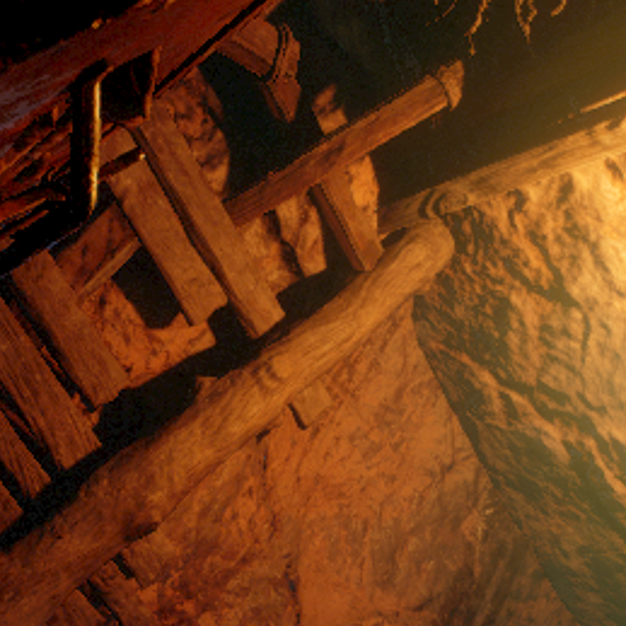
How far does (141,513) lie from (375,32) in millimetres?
2864

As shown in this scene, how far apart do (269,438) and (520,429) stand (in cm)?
179

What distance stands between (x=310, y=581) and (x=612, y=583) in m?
2.29

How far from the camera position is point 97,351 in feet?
11.8

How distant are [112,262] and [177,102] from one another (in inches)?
42.5

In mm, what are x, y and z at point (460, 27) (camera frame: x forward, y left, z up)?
(4244, -694, 1364)

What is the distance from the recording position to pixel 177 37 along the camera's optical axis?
0.99m

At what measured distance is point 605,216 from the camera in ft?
13.8

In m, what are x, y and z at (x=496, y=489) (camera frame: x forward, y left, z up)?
(5.85, -1.35, -1.35)

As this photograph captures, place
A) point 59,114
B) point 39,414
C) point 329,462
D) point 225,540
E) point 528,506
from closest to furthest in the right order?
point 59,114 → point 39,414 → point 225,540 → point 329,462 → point 528,506

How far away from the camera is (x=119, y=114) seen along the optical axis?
37.5 inches

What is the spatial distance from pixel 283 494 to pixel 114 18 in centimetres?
432

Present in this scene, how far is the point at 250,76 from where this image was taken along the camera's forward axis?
4.33 meters

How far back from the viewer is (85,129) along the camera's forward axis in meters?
0.89

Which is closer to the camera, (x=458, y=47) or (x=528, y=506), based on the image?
(x=458, y=47)

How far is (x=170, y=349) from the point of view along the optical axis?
163 inches

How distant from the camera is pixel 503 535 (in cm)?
585

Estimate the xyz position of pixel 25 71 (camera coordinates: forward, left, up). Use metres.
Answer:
(0.68, 0.25, 0.20)

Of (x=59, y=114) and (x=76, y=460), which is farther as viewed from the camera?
(x=76, y=460)

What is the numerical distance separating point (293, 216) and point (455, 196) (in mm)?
892

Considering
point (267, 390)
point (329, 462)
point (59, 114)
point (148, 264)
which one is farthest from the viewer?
point (329, 462)

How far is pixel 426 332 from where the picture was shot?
18.0ft

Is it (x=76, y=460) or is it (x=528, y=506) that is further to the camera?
(x=528, y=506)
